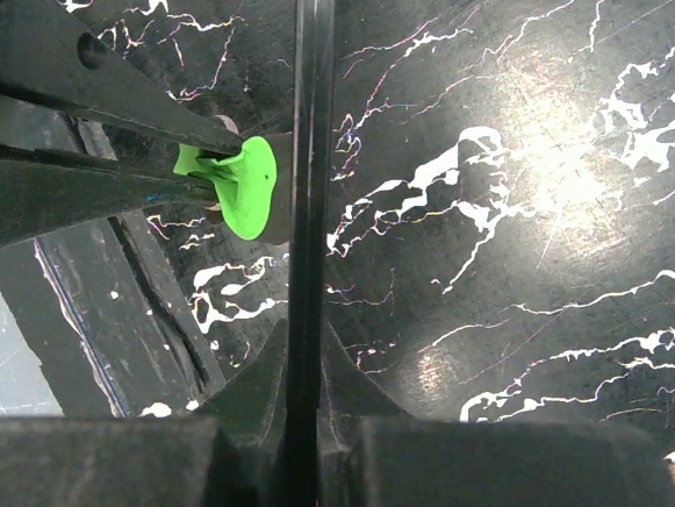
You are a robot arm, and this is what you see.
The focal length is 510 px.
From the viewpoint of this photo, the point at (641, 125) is twenty-five centimetres away.
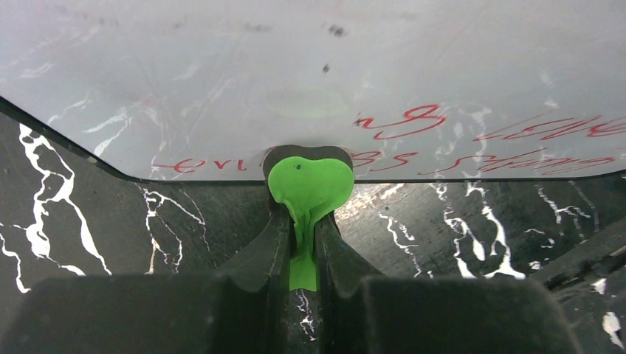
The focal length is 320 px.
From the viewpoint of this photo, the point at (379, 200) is twenty-one centimetres away.
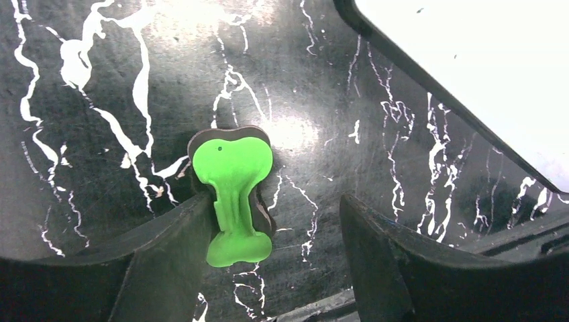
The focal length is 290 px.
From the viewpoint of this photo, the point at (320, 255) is twenty-two centimetres away.
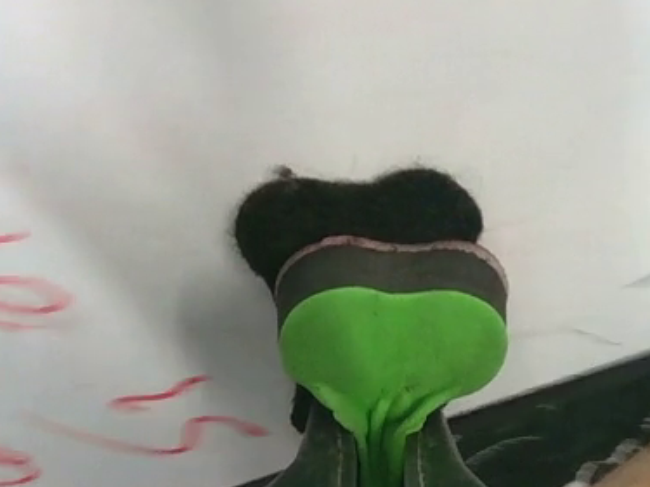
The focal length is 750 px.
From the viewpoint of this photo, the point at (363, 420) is twelve centimetres away.
